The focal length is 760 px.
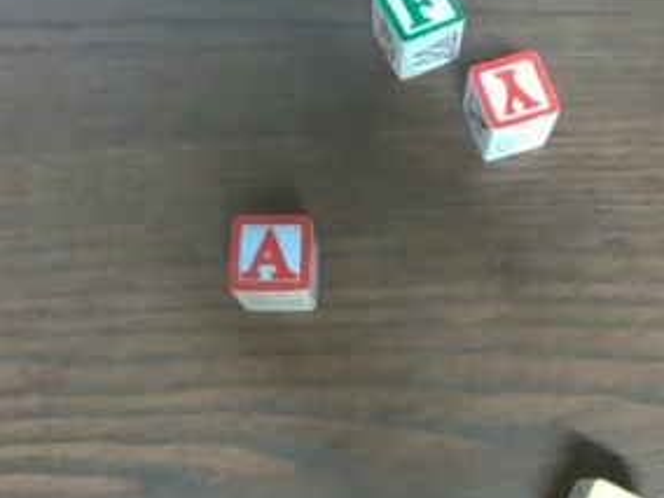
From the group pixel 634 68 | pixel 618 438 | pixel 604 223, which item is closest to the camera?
pixel 618 438

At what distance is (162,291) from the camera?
32.3cm

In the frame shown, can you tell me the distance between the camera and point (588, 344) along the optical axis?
304mm

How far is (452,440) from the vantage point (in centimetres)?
29.6

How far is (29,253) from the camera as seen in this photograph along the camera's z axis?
33.2cm

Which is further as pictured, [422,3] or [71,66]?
[71,66]

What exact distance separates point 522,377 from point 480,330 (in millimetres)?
26

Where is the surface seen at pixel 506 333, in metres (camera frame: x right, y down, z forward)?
(0.073, 0.035, 0.308)

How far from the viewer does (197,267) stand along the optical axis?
32.6 centimetres

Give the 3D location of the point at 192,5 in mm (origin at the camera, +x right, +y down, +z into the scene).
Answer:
(-60, -109, 365)

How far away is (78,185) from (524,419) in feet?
0.69

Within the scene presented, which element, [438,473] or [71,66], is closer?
[438,473]

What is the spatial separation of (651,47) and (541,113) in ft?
0.28

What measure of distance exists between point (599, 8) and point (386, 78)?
0.11 metres

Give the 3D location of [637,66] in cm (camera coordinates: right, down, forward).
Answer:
(14.2, -8.5, 34.3)

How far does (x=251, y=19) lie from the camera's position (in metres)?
0.36

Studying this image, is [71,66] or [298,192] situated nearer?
[298,192]

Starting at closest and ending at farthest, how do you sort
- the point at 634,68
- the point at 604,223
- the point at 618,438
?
the point at 618,438 < the point at 604,223 < the point at 634,68

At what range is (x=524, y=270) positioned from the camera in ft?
1.04

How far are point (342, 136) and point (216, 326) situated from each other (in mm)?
98

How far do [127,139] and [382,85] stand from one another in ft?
0.37

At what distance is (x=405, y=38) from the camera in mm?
319

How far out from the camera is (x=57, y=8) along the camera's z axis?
368mm
